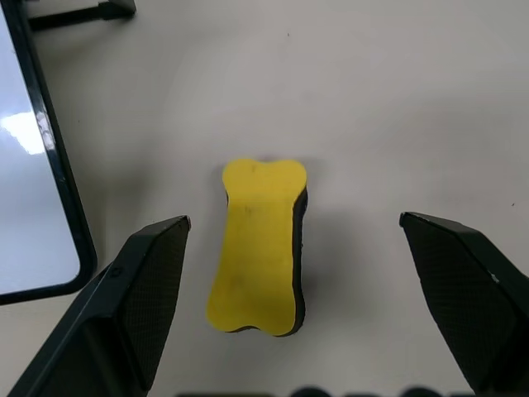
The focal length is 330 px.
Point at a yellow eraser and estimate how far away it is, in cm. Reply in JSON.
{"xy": [257, 247], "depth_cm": 12.5}
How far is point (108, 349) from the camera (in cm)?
6.2
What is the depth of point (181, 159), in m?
0.156
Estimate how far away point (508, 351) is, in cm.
6.2
